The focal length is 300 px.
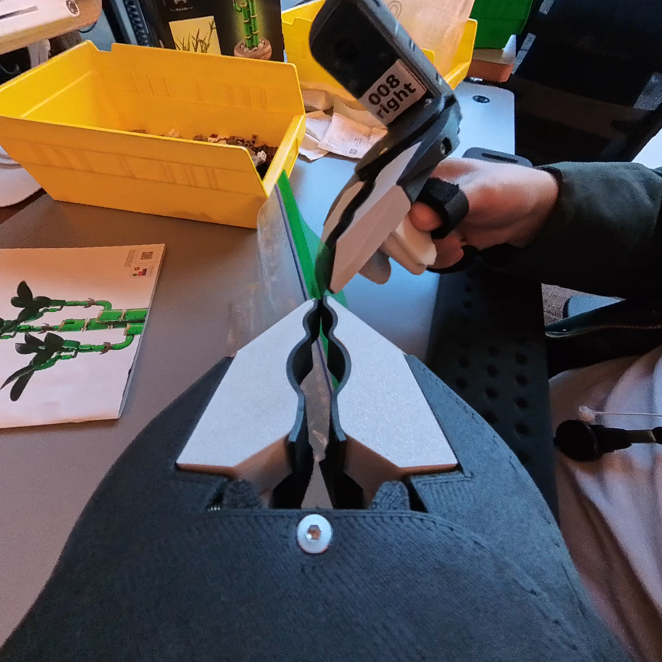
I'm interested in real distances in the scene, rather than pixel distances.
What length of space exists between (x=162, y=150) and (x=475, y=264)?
0.33 metres

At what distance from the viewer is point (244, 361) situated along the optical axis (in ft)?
0.31

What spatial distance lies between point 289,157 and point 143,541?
1.331ft

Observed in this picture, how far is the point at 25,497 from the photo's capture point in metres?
0.20

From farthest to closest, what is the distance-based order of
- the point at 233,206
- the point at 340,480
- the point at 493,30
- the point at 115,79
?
1. the point at 493,30
2. the point at 115,79
3. the point at 233,206
4. the point at 340,480

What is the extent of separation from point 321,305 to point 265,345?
38 millimetres

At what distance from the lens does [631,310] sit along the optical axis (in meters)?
0.28

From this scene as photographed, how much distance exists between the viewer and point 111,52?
0.38 meters

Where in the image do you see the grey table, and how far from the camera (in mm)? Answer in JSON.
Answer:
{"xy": [199, 241], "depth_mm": 340}

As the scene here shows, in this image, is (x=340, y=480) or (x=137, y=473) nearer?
(x=137, y=473)

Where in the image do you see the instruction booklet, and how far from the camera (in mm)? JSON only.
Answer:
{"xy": [61, 337], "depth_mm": 262}

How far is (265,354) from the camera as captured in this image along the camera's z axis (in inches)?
3.80

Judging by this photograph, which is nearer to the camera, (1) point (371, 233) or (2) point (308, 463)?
(1) point (371, 233)

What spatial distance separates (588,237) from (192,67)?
0.50 meters

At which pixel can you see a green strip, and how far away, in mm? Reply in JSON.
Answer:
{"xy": [299, 237], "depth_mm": 154}

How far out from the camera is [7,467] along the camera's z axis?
0.682 feet

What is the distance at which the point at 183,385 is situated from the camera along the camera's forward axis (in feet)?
0.82

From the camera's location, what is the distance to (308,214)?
14.88 inches

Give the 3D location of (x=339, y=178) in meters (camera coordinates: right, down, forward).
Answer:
(0.011, -0.220, 0.423)

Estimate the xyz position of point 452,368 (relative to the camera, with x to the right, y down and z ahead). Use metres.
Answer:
(0.102, 0.032, 0.253)
